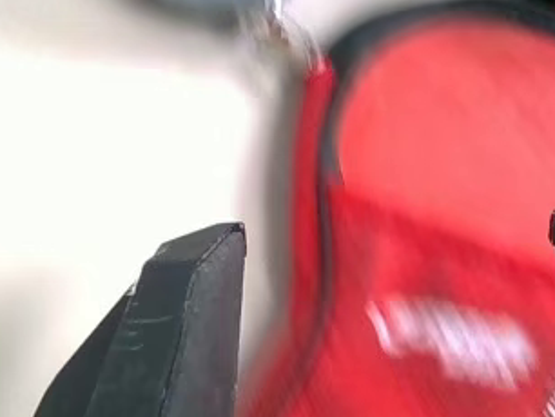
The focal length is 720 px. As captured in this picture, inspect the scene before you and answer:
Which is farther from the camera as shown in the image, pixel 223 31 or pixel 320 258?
pixel 223 31

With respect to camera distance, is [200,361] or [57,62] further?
[57,62]

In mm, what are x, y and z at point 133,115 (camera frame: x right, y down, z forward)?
(-43, -28, 218)

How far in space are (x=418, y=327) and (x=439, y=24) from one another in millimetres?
141

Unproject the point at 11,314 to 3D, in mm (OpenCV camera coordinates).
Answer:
(-61, 24, 171)

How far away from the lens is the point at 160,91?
22.7 centimetres

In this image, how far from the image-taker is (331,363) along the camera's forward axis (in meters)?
0.166

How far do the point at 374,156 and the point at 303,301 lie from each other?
58mm

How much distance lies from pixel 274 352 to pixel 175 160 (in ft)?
0.220

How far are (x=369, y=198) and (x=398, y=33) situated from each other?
8.8 cm

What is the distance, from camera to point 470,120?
0.241m

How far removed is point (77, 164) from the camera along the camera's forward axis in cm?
20.2

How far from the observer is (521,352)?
0.588 feet

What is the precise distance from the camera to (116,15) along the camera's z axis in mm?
243

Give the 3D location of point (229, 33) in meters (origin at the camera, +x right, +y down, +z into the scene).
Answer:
(-0.017, -0.062, 0.252)

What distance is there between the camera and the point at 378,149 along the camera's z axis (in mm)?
217

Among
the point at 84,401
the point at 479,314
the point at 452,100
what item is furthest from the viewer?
the point at 452,100

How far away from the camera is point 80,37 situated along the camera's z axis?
232mm

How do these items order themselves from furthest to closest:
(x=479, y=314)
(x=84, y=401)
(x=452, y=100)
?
(x=452, y=100) > (x=479, y=314) > (x=84, y=401)

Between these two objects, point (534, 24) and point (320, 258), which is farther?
point (534, 24)

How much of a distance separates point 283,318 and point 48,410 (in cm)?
12.4

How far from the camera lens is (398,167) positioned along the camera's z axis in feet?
0.702
